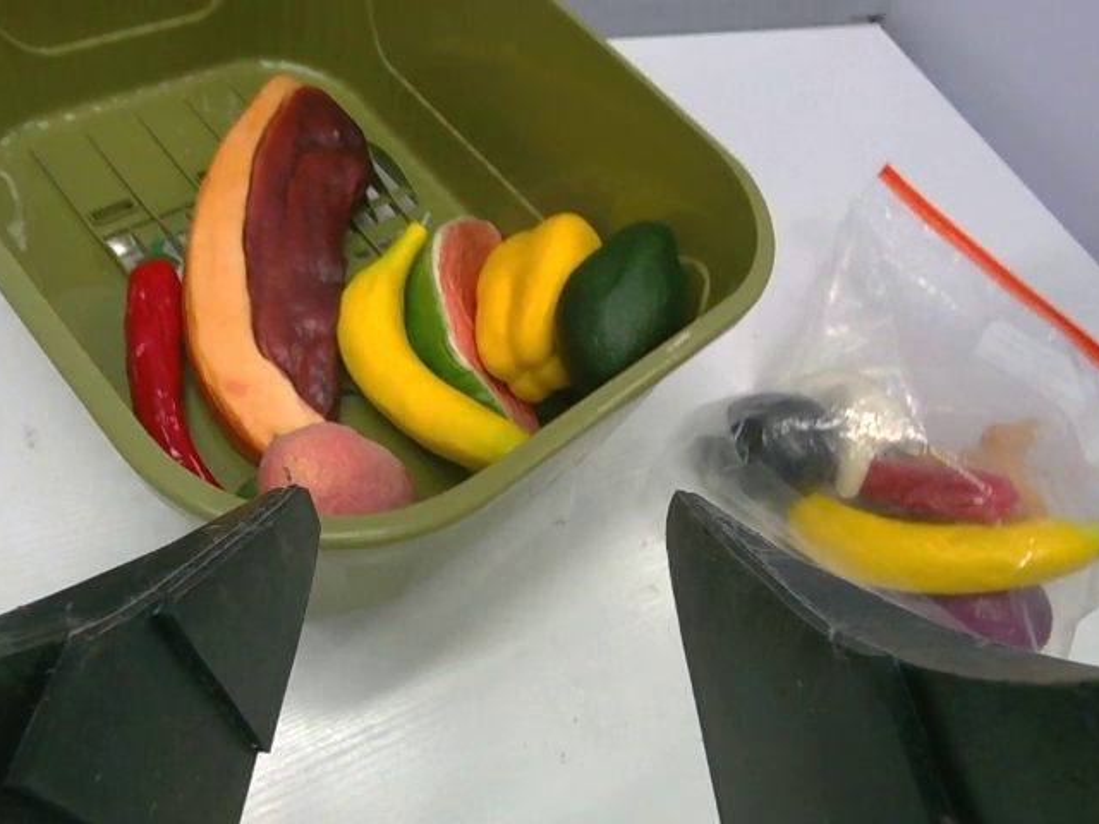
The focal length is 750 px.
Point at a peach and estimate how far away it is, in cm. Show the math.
Location: (330, 469)
Opposite edges: (260, 469), (406, 469)
Apparent span = 406 − 260 = 146 px
True span ≈ 5.9 cm
Distance from the camera = focal length × true span / apparent span = 750 × 5.9 / 146 = 30.3 cm
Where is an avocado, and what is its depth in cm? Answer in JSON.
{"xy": [622, 301], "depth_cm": 31.7}
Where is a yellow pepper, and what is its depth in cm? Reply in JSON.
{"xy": [531, 301], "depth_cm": 35.6}
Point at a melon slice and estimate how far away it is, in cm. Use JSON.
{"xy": [452, 309], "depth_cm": 38.3}
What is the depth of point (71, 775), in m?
0.069
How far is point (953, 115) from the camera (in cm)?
73.6
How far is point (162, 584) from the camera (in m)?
0.093
